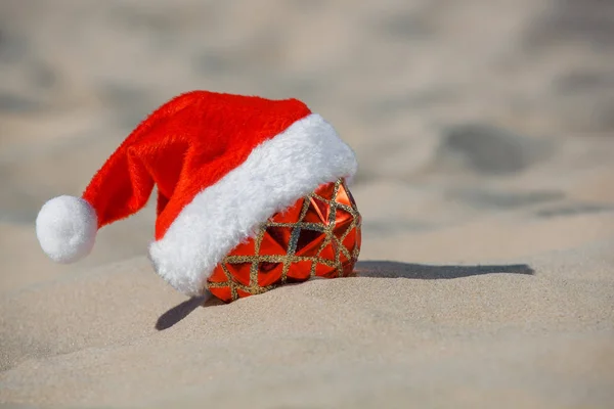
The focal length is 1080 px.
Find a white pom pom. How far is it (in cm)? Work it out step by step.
Position in the image: (67, 228)
Edges: (63, 262), (70, 196)
Size in pixels = sqrt((70 - 63)**2 + (262 - 196)**2) = 66 px
Physical size ~ 3.2 cm
Depth = focal length * physical size / size in pixels = 1080 * 3.2 / 66 = 52.4 cm
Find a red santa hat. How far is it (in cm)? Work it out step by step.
Position in the image: (202, 180)
Edges: (39, 241), (334, 131)
Size in pixels = sqrt((334 - 39)**2 + (241 - 131)**2) = 315 px
Physical size ~ 15.2 cm
Depth = focal length * physical size / size in pixels = 1080 * 15.2 / 315 = 52.1 cm
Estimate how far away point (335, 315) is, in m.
0.480
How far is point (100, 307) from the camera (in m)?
0.612
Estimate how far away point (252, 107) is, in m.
0.537
